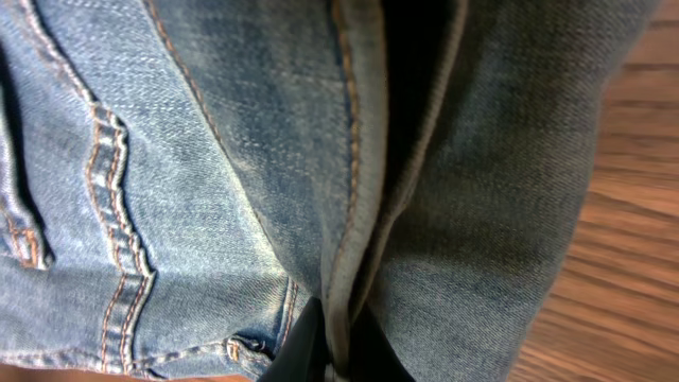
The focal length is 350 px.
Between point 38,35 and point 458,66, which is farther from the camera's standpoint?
point 38,35

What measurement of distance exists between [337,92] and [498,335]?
0.100m

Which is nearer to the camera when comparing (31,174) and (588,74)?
(588,74)

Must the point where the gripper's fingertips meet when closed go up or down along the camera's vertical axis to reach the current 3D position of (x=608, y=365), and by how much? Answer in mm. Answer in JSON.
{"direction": "down", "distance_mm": 25}

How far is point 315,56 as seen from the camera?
0.323 feet

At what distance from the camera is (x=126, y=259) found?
0.149m

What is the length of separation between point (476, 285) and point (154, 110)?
0.432ft

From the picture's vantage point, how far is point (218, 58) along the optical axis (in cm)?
10.8

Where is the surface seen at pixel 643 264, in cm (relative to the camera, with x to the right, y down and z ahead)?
(8.9, 2.2, 9.9)

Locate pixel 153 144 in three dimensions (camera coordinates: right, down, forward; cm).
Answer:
(-7.3, -1.8, 13.6)

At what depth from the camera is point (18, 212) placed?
0.150 meters

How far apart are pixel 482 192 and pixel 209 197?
101 mm

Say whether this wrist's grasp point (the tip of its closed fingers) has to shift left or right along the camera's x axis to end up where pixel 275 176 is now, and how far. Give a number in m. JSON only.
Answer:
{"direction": "left", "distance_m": 0.021}

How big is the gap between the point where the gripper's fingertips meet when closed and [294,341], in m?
0.029

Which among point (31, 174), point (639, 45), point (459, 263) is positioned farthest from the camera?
point (31, 174)

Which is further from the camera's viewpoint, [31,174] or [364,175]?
[31,174]

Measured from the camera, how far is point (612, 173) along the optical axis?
0.303 ft

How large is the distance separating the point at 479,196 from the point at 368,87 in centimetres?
4.7

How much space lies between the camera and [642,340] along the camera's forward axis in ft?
0.354

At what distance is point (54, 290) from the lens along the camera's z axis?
0.540 ft

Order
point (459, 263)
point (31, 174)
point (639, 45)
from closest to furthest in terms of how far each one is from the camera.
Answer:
point (639, 45), point (459, 263), point (31, 174)

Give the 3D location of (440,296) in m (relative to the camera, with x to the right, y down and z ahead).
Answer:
(0.036, 0.037, 0.119)

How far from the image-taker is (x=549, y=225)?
0.337 ft

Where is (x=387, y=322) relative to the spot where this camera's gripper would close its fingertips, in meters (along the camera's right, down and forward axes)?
(0.020, 0.015, 0.034)

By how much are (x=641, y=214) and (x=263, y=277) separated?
127 millimetres

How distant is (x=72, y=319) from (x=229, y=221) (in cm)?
10.4

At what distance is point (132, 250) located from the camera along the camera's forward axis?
14.8 cm
